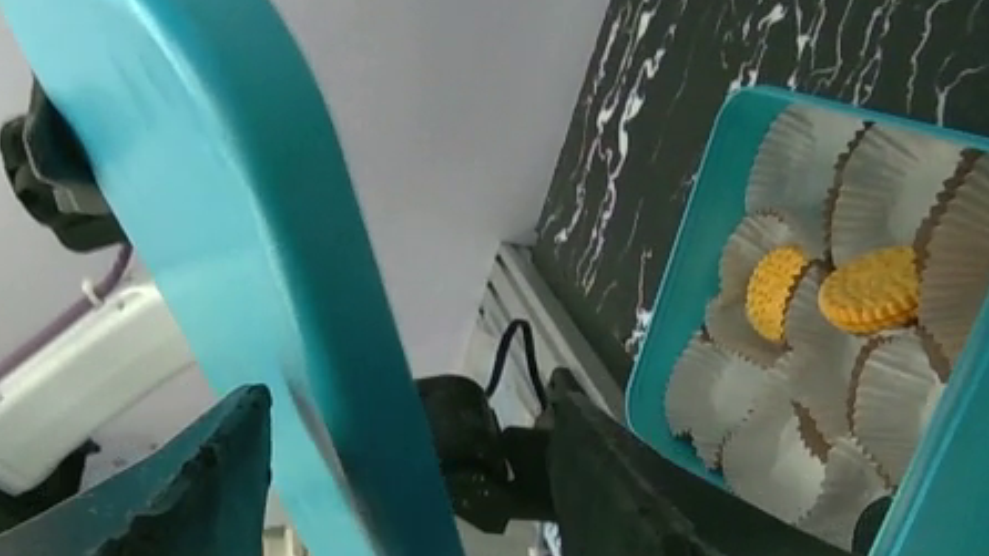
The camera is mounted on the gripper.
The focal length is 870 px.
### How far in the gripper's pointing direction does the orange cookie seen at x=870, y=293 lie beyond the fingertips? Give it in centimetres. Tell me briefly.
13.8 centimeters more.

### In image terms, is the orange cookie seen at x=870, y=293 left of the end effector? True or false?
False.

